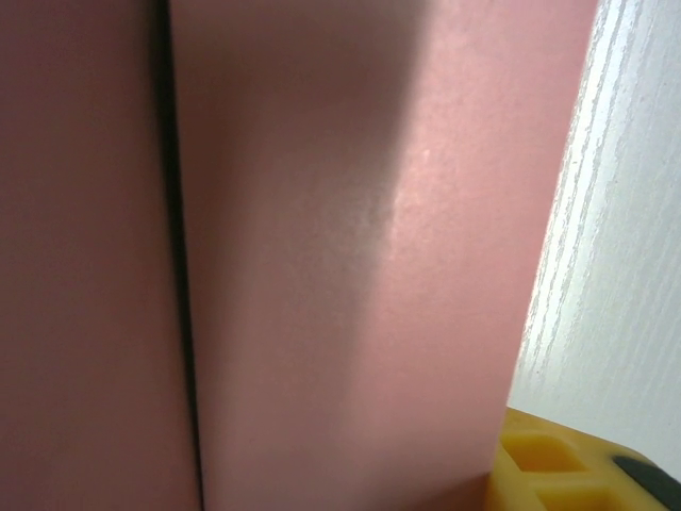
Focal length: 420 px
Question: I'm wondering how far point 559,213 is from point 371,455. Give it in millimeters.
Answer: ~121 millimeters

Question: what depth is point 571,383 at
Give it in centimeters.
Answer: ~16.3 centimeters

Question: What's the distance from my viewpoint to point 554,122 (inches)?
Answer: ~1.7 inches

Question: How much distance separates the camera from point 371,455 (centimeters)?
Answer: ~5.7 centimeters

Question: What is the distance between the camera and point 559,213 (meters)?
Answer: ~0.144 meters

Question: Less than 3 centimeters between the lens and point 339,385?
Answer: no

